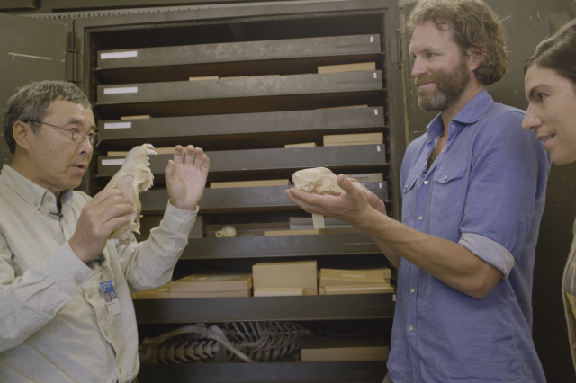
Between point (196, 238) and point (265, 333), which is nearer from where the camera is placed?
point (196, 238)

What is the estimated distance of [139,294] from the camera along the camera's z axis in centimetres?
217

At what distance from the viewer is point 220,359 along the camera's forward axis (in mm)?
2553

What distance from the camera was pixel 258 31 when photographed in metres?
2.51

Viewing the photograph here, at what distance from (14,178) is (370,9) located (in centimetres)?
204

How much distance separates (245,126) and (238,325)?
1.47 m

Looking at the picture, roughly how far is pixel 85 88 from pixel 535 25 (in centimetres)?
261

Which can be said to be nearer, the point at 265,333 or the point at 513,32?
the point at 513,32

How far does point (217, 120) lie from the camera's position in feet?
7.41

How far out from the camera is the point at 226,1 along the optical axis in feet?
8.40

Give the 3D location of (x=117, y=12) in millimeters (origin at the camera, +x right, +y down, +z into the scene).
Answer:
(-1222, -1287, 2674)

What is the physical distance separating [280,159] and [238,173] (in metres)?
0.34

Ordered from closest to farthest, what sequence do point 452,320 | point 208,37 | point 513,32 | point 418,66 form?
point 452,320 < point 418,66 < point 513,32 < point 208,37

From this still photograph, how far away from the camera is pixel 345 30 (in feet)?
8.25

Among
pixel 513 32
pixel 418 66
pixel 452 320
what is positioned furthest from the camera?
pixel 513 32

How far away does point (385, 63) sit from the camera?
223 cm

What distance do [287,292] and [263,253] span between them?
0.26 meters

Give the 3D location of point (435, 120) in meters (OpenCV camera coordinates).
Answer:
(0.63, -0.31, 1.60)

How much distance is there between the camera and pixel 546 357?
1944 mm

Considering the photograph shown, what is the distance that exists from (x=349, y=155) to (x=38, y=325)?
165cm

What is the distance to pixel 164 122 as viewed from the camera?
228cm

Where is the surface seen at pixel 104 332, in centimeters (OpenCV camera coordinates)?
(-73, 57, 150)

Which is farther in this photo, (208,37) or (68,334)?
(208,37)
